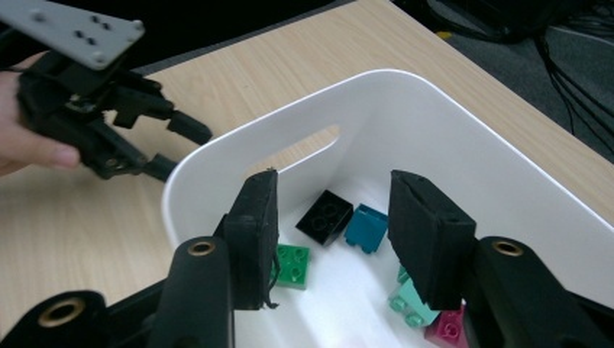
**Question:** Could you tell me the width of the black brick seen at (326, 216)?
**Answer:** Around 3.5 centimetres, I'd say.

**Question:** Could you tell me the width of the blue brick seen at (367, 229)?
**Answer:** Around 3.3 centimetres, I'd say.

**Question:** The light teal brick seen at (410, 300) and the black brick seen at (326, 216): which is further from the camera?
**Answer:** The black brick is further away.

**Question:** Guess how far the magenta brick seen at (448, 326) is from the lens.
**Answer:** Depth: 22.8 centimetres.

